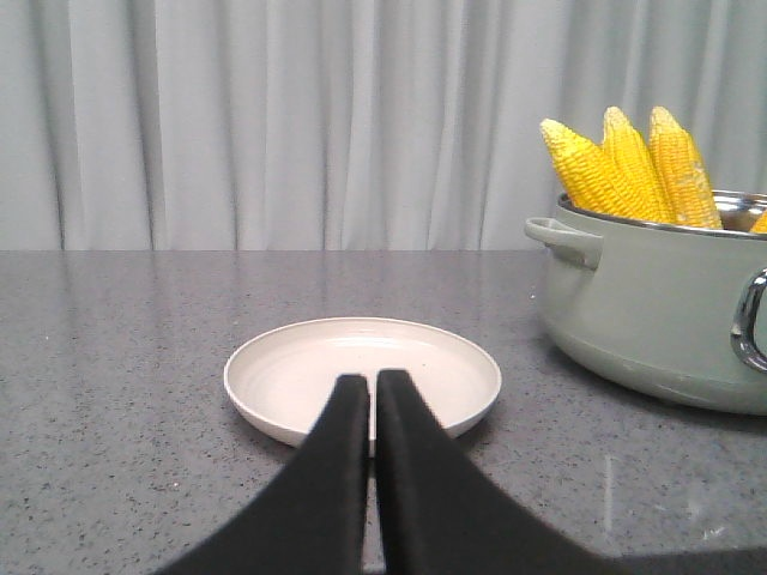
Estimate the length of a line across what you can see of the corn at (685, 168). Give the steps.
Real size ~ 3.9 cm
Opposite edges: (661, 178), (702, 162)
Size in pixels = sqrt((702 - 661)**2 + (178 - 162)**2) = 44 px
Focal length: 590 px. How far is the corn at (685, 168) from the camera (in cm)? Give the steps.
Distance from the camera = focal length * real size / size in pixels = 590 * 3.9 / 44 = 52.3 cm
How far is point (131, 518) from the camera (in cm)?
30.9
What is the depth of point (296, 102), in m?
0.826
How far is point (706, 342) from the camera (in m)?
0.390
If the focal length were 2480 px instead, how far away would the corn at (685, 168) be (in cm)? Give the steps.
Distance from the camera = focal length * real size / size in pixels = 2480 * 3.9 / 44 = 219.8 cm
